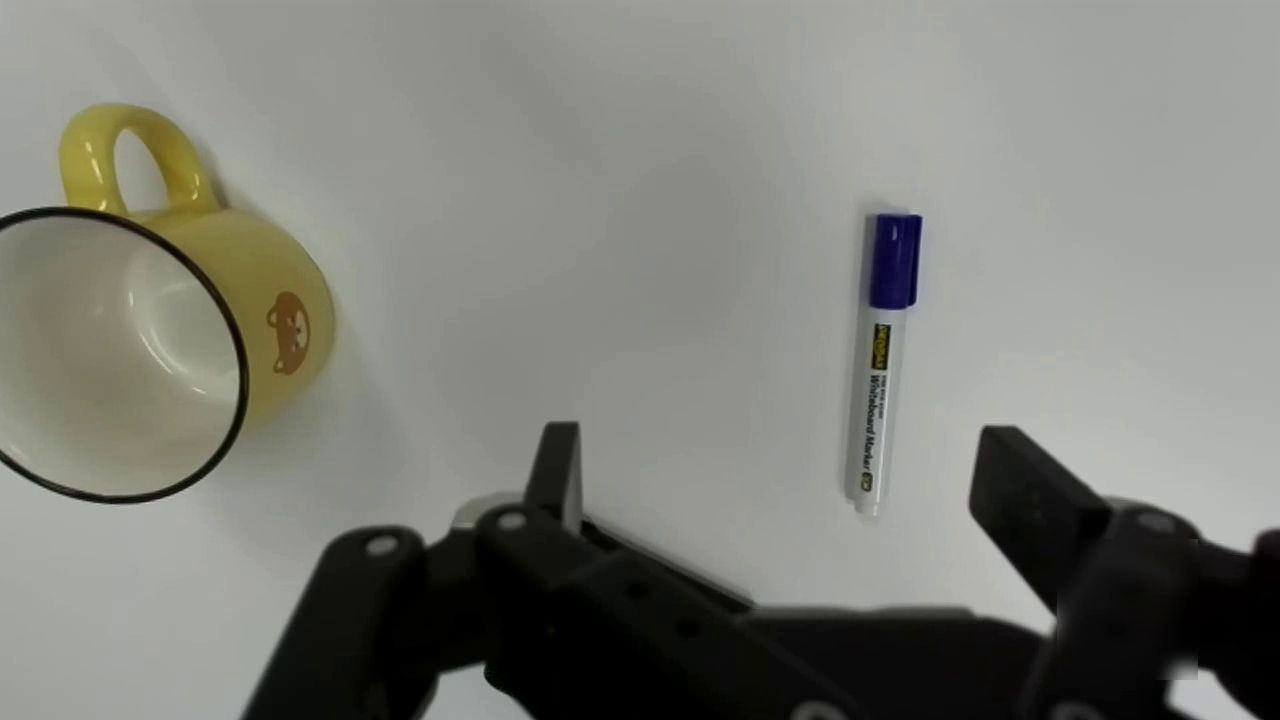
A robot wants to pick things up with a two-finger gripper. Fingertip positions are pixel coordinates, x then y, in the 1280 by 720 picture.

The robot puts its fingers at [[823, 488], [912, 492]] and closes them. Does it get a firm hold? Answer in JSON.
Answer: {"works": false, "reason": "off_balance"}

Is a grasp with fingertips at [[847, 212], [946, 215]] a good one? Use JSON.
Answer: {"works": false, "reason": "slips"}

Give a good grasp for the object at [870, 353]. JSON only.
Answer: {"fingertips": [[833, 368], [927, 369]]}

